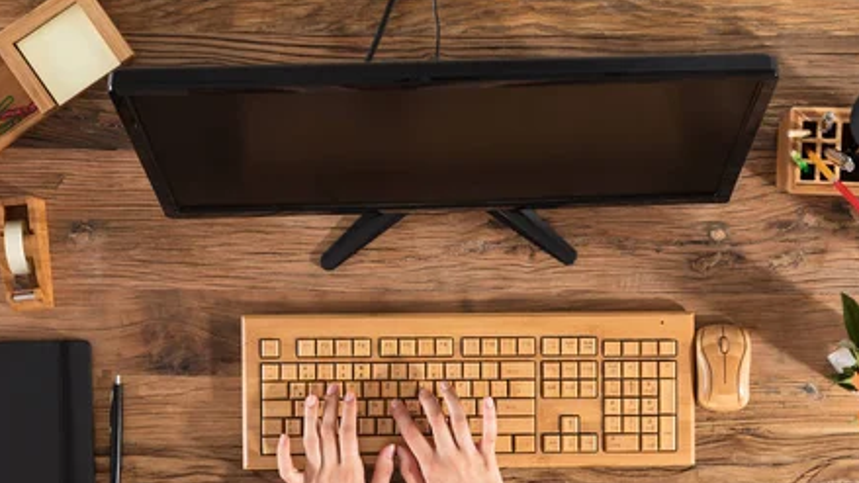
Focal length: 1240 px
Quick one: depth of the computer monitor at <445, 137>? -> About 108.9 cm
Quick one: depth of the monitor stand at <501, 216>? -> About 125.9 cm
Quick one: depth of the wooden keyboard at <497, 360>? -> About 125.5 cm
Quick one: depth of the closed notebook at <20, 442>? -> About 124.8 cm
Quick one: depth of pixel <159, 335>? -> About 128.0 cm
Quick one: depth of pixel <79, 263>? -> About 127.6 cm
